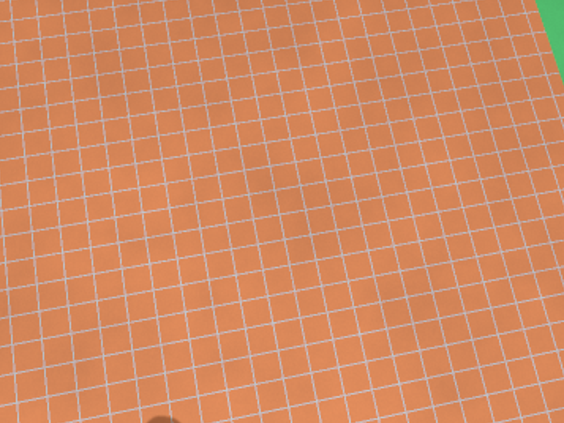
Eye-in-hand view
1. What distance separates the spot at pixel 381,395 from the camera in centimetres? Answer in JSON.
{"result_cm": 40.5}
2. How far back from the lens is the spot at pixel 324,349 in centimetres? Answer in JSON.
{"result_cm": 41.1}
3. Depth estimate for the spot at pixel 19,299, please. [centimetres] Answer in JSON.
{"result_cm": 41.4}
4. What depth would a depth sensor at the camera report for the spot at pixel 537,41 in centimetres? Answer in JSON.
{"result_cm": 46.4}
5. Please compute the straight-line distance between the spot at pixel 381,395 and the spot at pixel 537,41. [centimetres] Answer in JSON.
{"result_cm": 19.4}
